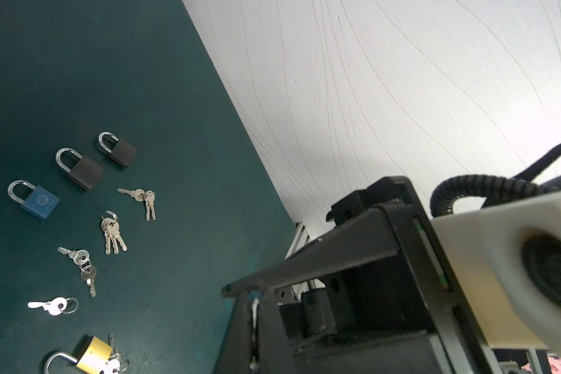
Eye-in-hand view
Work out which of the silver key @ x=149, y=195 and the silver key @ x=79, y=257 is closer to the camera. The silver key @ x=79, y=257
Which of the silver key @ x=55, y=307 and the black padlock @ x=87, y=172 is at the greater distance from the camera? The black padlock
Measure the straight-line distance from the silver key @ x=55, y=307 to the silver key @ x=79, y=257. 5 cm
